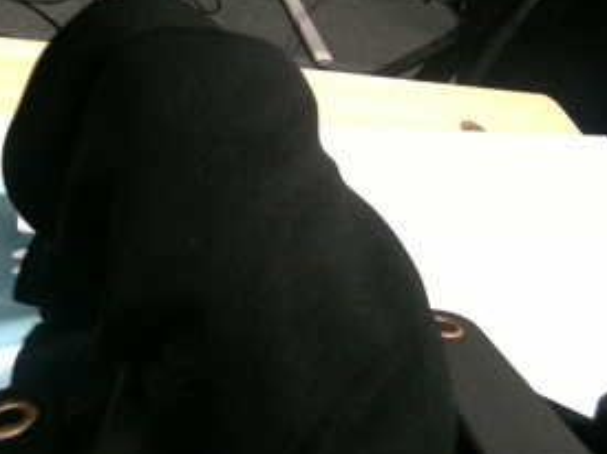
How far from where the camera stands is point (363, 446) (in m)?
0.058

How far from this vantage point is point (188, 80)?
6.2cm

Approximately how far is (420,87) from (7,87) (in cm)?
46.2

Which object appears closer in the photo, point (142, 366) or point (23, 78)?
point (142, 366)

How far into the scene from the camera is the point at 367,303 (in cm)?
6.5

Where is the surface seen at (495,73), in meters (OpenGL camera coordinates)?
(0.613, 0.497, -1.634)

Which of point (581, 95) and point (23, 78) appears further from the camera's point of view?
point (581, 95)

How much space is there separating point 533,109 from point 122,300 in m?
0.770

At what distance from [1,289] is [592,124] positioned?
1.571 m

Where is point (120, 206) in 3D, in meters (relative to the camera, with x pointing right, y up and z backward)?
(-0.025, 0.003, -0.062)

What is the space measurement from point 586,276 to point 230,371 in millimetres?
545

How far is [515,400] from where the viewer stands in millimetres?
71

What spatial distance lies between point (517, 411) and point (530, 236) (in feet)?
1.582

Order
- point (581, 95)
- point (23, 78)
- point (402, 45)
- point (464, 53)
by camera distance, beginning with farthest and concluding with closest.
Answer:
point (402, 45) → point (464, 53) → point (581, 95) → point (23, 78)

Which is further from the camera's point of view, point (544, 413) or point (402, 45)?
point (402, 45)

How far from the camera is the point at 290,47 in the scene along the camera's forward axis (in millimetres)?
1745

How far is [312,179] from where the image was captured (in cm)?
6.8

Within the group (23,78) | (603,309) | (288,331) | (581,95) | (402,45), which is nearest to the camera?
(288,331)

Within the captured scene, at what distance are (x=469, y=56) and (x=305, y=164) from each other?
68.75 inches

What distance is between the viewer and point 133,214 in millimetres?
60

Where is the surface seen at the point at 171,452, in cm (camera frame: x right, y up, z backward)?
(-1.7, -2.8, -5.9)

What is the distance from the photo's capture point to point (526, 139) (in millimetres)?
618

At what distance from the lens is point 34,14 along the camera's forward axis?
1.250 meters
